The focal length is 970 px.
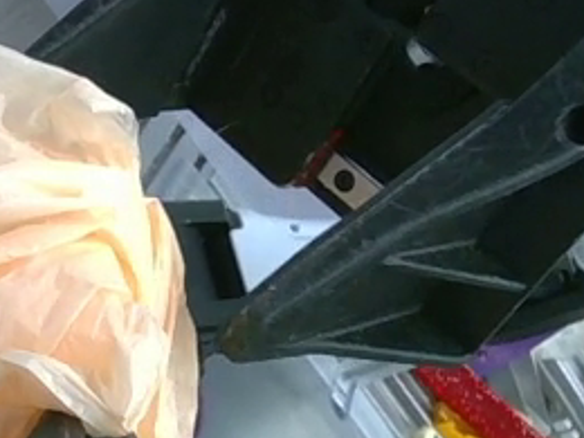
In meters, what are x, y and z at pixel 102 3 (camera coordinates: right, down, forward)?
(-0.042, -0.047, 0.215)

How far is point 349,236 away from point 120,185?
0.051 metres

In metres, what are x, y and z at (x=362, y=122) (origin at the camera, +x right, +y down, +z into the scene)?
(0.017, -0.024, 0.262)

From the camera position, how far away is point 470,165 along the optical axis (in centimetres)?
19.7

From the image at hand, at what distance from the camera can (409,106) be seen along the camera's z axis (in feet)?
0.844

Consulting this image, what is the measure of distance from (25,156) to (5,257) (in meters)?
0.019

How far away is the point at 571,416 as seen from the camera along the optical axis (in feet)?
4.379

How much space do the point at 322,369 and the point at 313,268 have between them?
65.4cm

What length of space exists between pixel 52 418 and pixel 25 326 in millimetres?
15

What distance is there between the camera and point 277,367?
0.767 metres

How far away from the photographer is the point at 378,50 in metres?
0.248

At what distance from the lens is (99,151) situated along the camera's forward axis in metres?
0.155

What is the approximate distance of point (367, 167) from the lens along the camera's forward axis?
26.3cm

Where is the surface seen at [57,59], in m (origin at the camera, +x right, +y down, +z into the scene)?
(-0.051, -0.035, 0.208)

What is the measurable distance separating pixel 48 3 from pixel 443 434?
0.552 metres

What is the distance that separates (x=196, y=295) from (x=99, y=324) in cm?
31.2

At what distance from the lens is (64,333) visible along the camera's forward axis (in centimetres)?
13.3

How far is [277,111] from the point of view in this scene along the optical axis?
263mm
